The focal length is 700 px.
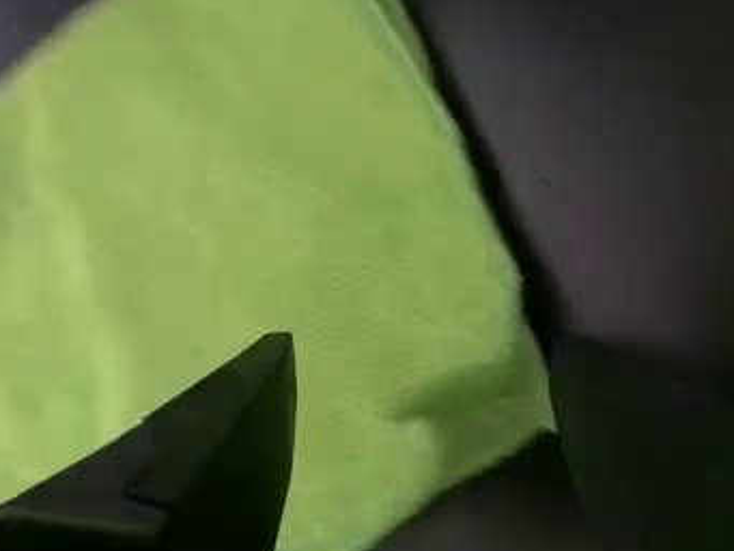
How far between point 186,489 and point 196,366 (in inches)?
4.27

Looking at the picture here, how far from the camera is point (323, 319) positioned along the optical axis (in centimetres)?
15.2

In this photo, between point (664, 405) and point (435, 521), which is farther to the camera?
point (435, 521)

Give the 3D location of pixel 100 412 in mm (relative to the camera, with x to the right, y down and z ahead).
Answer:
(-69, 35, 182)

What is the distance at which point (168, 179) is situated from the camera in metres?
0.17

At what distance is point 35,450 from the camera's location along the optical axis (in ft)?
0.63

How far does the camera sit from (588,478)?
0.10 m

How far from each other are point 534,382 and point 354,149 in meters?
0.06

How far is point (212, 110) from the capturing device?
17.1 centimetres

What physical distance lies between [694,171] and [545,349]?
42 mm

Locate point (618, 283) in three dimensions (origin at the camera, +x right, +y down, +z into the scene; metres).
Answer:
(0.046, 0.001, 0.128)

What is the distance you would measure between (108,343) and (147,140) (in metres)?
0.05

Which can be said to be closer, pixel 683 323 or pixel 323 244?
pixel 683 323

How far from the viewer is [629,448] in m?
0.08

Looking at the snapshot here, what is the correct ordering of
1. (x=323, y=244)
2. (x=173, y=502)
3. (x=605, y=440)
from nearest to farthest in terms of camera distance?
1. (x=173, y=502)
2. (x=605, y=440)
3. (x=323, y=244)

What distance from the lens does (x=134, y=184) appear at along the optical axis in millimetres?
181

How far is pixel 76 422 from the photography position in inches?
7.33

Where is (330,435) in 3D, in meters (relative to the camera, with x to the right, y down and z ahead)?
(-0.008, 0.034, 0.147)

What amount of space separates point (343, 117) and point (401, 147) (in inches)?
0.65

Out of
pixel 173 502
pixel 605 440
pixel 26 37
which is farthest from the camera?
pixel 26 37

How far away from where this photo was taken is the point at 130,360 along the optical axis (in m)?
0.18

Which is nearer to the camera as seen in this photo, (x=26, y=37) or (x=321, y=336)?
(x=321, y=336)

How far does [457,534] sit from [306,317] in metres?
0.05
